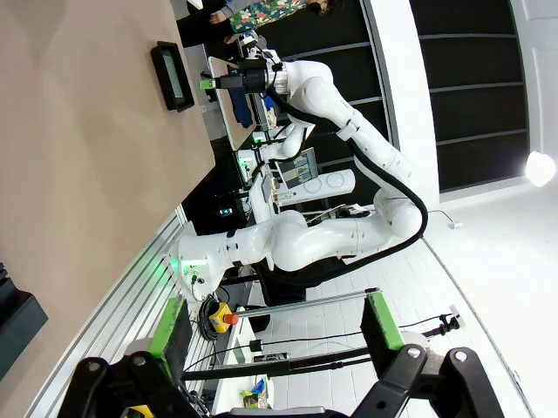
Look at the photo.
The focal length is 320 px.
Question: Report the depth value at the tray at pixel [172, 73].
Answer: 2.4ft.

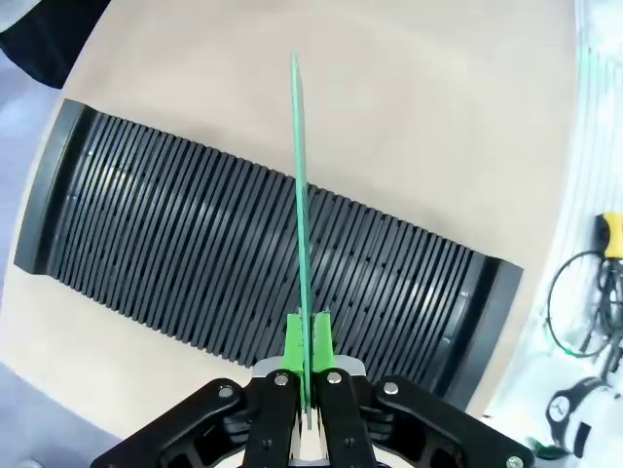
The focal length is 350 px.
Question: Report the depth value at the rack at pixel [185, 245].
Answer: 1.0ft.

